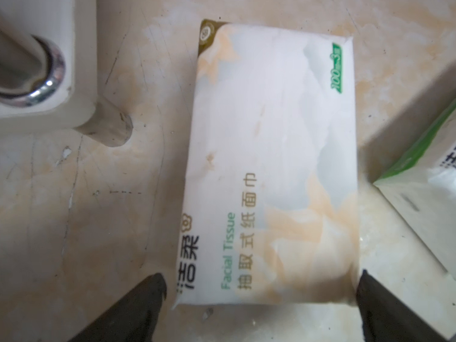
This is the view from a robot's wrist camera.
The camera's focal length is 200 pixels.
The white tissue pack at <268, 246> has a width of 0.082 meters.
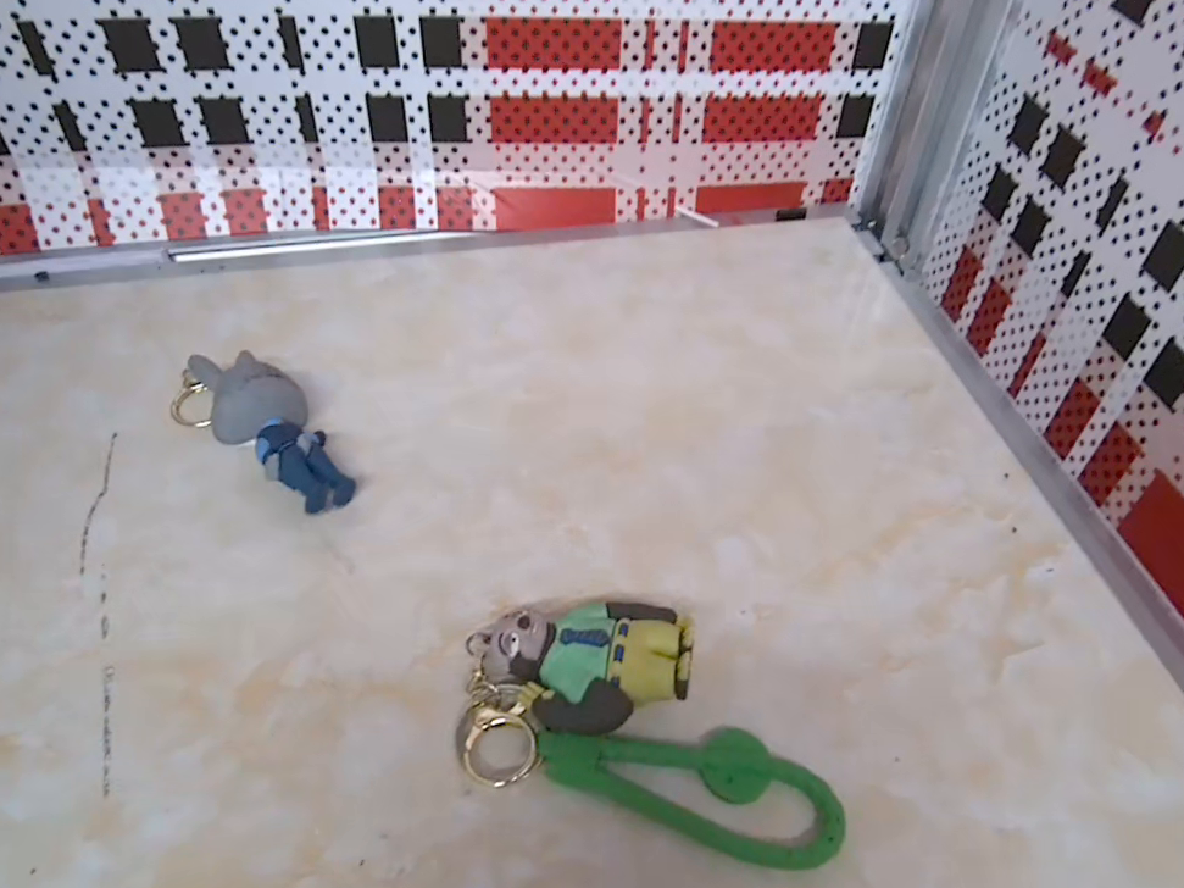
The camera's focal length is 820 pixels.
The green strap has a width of 0.032 meters.
